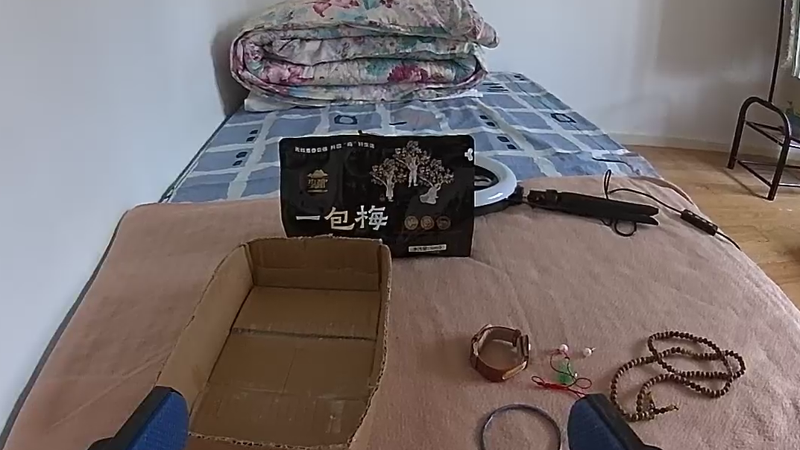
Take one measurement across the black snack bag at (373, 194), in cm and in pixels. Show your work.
Physical size ≈ 23.3 cm
Edges: (281, 194), (474, 195)
Size in pixels = sqrt((474 - 281)^2 + (195 - 194)^2) = 193 px
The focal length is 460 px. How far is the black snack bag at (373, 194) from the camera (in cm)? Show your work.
Depth = focal length * physical size / size in pixels = 460 * 23.3 / 193 = 55.5 cm
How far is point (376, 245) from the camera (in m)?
0.489
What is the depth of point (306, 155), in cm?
54.0
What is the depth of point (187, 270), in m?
0.570
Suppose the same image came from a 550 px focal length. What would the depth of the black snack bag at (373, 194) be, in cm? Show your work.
Depth = focal length * physical size / size in pixels = 550 * 23.3 / 193 = 66.4 cm
